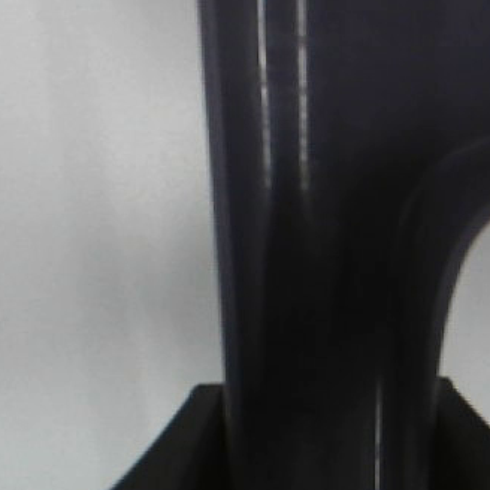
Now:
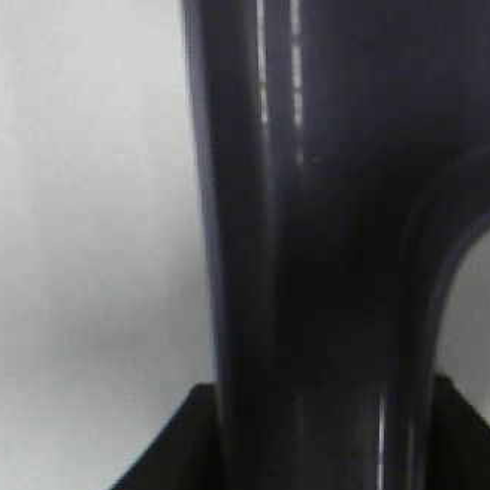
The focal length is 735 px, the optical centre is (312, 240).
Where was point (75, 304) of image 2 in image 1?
[132, 395]
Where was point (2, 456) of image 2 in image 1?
out of view
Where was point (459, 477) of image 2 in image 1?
on the gripper
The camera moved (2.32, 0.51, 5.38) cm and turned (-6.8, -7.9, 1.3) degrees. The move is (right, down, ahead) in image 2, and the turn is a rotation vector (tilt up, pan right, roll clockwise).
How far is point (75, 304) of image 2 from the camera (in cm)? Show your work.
In image 1: (132, 395)
Lens distortion: small
With the camera's turn undone = (132, 395) rotated by (6.8, 7.9, -1.3) degrees = (241, 306)
Disparity in x = 241 - 75 = 166 px
Pixels from centre = 241 - 312 = -71 px
Depth = (focal length * move right - pixels from centre * move ahead) / disparity = (735 * 2.32 - (-71) * 5.38) / 166 = (1705.2 - (-381.98)) / 166 = 2087.18 / 166 = 12.6 cm
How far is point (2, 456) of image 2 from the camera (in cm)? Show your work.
In image 1: out of view, so can't triangulate
Estimated depth ≈ 13.9 cm
